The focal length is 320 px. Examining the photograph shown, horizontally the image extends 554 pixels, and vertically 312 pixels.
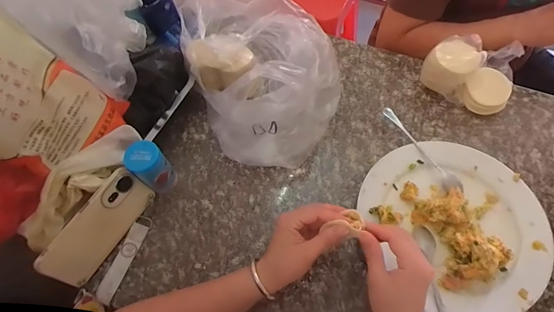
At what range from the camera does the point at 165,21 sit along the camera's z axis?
0.647 m

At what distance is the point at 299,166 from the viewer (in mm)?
529

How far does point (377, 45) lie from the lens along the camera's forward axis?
2.153 feet

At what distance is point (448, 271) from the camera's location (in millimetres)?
426

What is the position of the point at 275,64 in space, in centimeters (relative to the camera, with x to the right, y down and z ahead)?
(-0.2, -11.5, 40.6)

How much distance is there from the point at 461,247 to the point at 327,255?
175mm

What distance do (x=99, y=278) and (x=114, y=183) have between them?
143 mm

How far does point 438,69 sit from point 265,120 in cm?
29.4

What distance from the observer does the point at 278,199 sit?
1.662ft

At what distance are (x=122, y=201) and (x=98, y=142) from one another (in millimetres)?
92

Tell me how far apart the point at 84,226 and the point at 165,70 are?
0.264 meters

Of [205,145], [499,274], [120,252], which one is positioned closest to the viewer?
[499,274]

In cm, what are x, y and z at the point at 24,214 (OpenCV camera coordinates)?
(-34.6, 7.9, 44.3)

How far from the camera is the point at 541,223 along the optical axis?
0.436m

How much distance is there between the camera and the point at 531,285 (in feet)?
1.326

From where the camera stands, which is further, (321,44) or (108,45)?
(321,44)

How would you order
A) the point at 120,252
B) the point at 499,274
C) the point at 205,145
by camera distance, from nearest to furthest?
the point at 499,274 → the point at 120,252 → the point at 205,145

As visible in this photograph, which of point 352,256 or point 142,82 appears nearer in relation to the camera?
point 352,256

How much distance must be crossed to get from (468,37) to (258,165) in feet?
1.300

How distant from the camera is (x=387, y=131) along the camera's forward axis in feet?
1.788

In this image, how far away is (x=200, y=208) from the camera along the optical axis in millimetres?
504

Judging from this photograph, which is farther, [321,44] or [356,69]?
[356,69]

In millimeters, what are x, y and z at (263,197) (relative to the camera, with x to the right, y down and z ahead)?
(-21, 65, 508)
